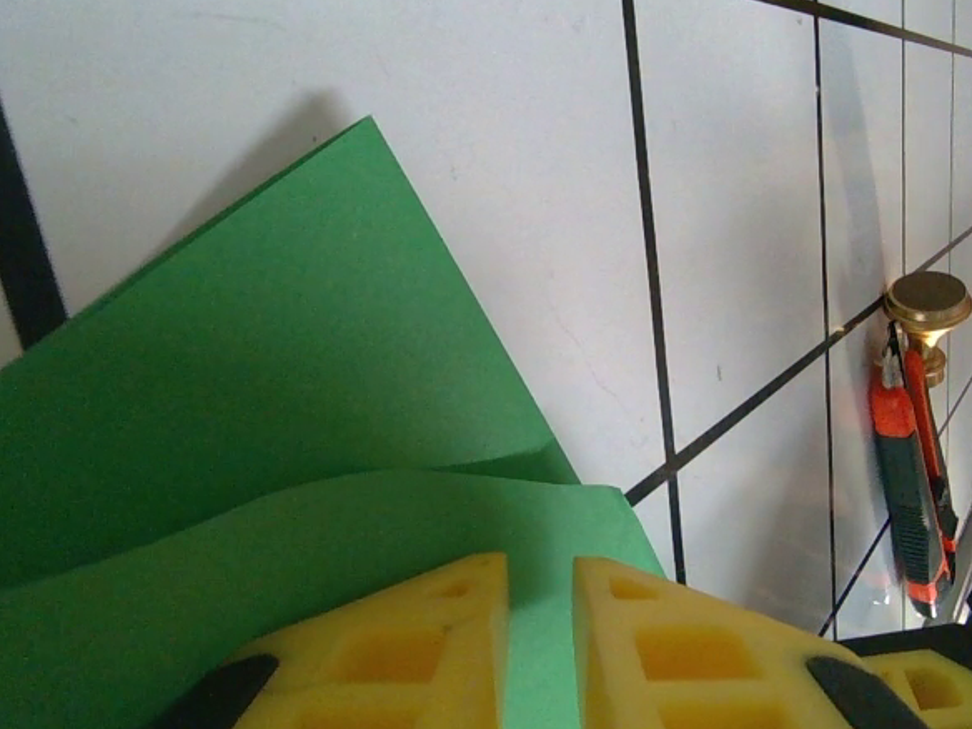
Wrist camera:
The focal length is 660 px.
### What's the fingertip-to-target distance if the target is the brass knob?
21.6 cm

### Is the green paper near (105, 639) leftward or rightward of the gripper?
left

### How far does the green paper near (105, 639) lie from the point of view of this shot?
5.7 cm

